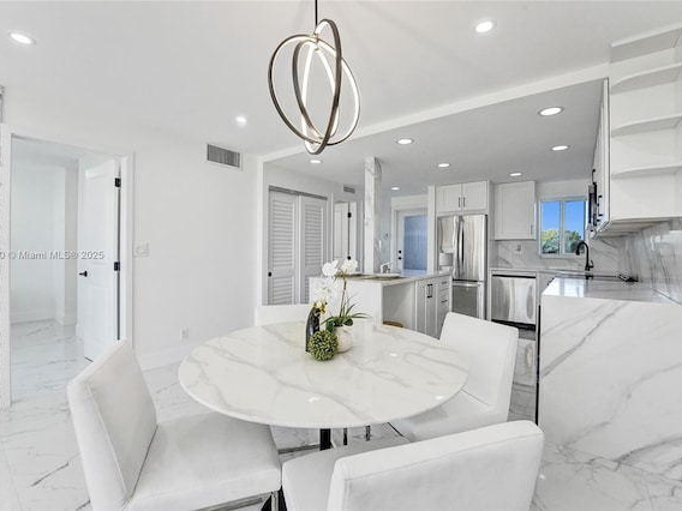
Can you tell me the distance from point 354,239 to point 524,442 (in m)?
5.06

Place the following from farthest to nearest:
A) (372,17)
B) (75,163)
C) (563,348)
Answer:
1. (75,163)
2. (563,348)
3. (372,17)

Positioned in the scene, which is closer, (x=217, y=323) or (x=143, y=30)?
(x=143, y=30)

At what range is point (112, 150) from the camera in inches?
120

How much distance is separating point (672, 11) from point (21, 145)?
5650 millimetres

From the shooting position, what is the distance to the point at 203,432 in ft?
4.36

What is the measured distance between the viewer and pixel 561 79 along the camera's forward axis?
2278 millimetres

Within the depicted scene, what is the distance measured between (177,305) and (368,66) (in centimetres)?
282

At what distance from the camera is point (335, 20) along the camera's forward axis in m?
1.77

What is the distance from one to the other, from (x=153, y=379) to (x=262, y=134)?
2.49 meters

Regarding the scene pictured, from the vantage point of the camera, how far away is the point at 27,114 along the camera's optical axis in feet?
8.37

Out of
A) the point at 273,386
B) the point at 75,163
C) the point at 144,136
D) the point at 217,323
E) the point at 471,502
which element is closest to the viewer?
the point at 471,502

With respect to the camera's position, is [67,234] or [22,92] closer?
[22,92]

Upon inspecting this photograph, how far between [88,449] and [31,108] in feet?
9.21

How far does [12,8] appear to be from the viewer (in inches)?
65.7

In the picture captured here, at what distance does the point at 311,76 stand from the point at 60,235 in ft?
16.4

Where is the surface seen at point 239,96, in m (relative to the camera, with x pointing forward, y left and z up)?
(2.62, 0.77, 1.20)

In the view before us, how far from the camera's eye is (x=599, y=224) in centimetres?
271

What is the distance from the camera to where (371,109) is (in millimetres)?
2840

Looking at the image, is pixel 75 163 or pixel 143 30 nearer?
pixel 143 30

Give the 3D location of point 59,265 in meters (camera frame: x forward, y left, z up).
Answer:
(5.29, 4.34, -0.16)

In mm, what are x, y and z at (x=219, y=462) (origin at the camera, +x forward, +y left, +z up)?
(1166, 411, -696)

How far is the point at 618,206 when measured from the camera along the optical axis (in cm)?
204
